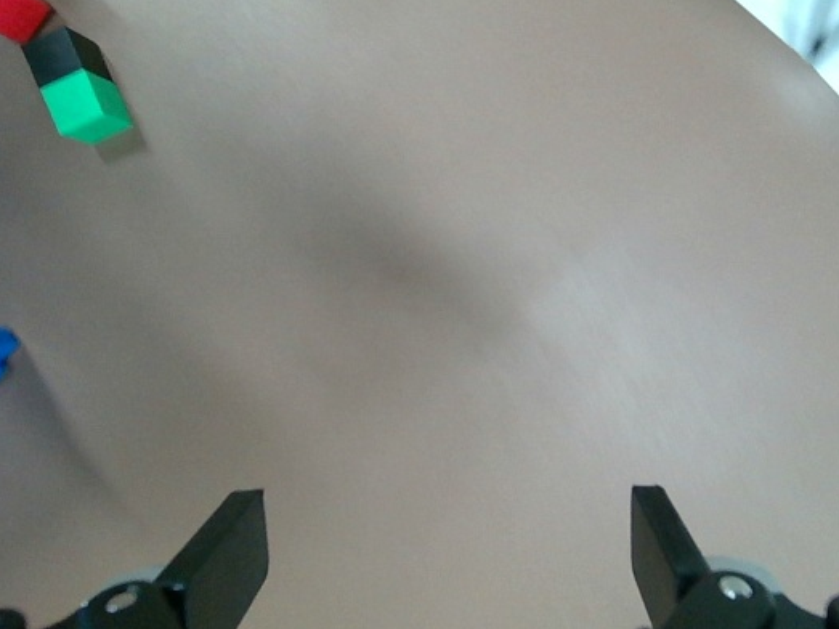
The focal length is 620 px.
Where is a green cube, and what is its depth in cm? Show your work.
Pixel: (85, 101)
Opposite edges: (55, 121), (119, 91)
Apparent size = √((119 − 55)² + (121 − 91)²) = 71 px
Actual size ≈ 4.9 cm
Depth = focal length × actual size ÷ apparent size = 620 × 4.9 ÷ 71 = 42.8 cm
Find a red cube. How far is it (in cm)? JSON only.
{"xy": [7, 5], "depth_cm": 43.5}
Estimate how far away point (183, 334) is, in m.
0.458
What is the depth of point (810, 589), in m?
0.438
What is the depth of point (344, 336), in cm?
45.4
